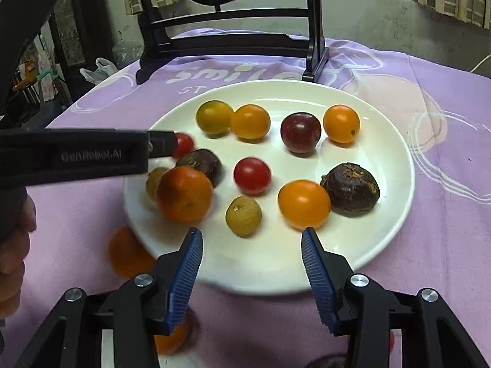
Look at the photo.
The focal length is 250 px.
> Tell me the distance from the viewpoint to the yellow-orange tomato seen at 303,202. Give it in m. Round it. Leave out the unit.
0.16
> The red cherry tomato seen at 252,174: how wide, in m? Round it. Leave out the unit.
0.03
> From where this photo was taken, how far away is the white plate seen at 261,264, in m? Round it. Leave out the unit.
0.16
